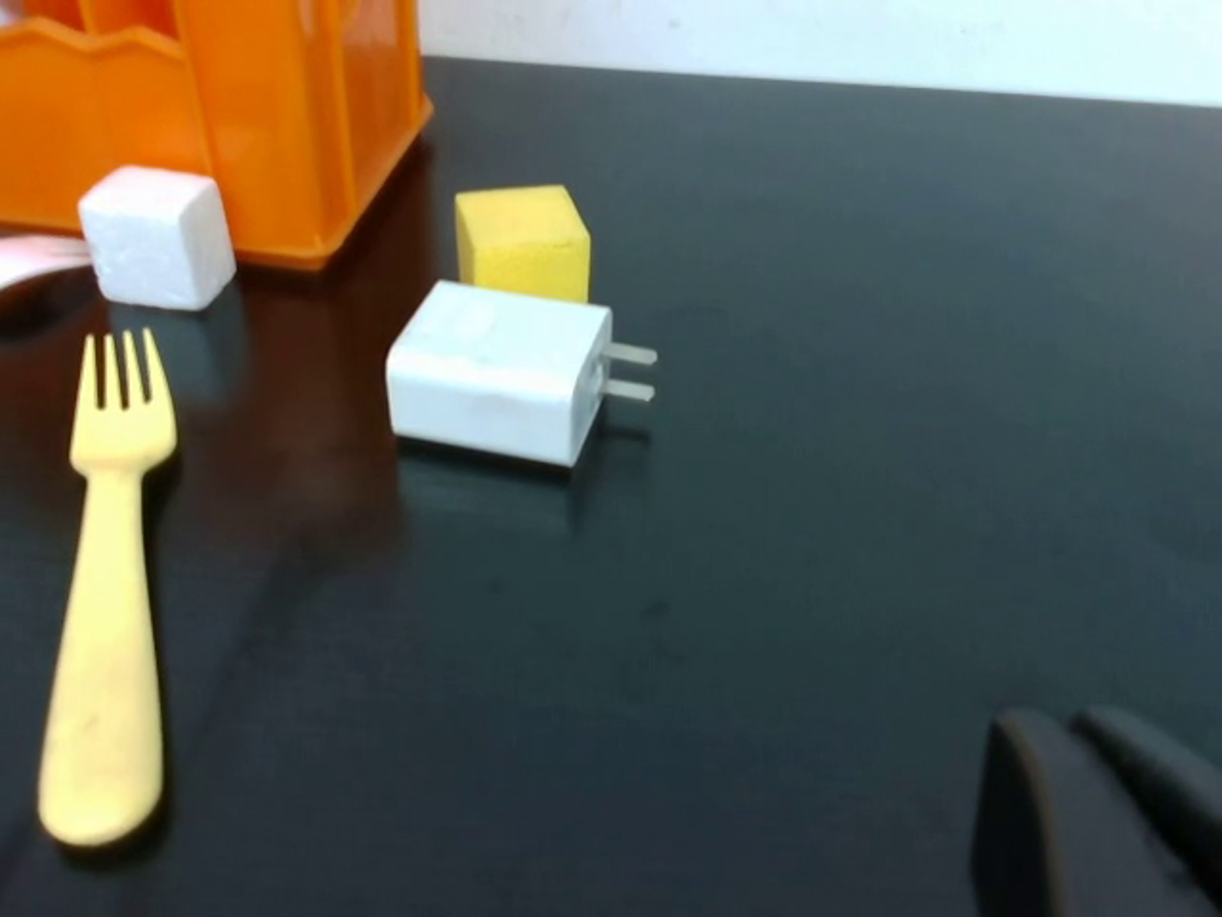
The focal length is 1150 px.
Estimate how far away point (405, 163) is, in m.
0.472
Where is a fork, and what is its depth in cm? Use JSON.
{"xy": [100, 782], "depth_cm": 23.3}
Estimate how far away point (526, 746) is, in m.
0.256
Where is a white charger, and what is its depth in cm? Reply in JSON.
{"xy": [493, 371], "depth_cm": 31.8}
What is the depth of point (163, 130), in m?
0.375
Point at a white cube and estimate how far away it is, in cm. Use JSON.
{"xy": [155, 224], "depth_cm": 36.2}
